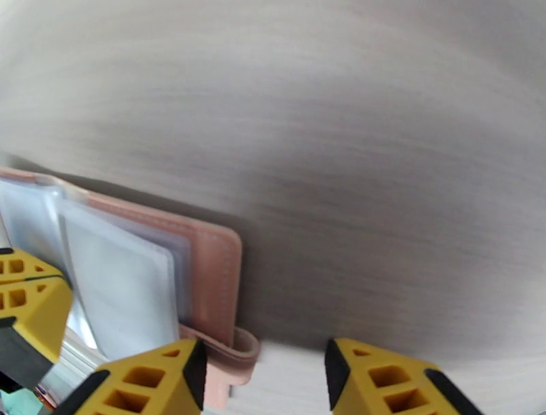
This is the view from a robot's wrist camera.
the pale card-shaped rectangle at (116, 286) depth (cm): 9.0
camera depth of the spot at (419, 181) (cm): 6.2
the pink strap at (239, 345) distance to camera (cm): 9.5
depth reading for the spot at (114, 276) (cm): 8.8
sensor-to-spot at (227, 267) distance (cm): 8.1
